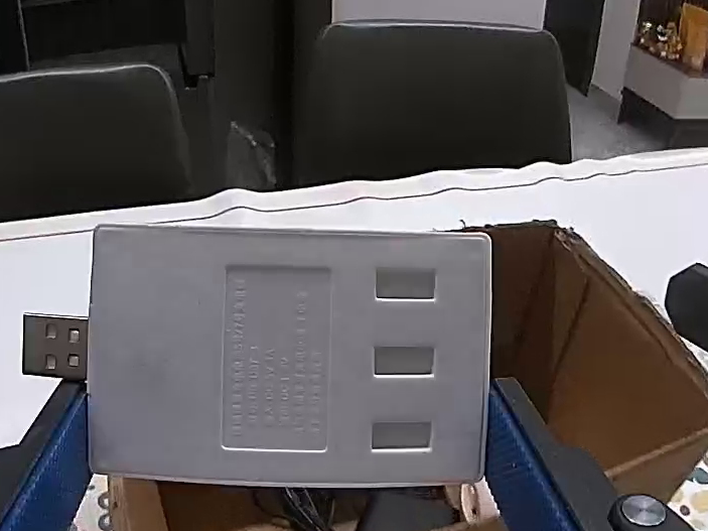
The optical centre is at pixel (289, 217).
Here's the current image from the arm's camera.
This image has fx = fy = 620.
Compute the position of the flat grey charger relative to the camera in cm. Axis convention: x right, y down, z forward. (0.1, 2.2, 10.9)
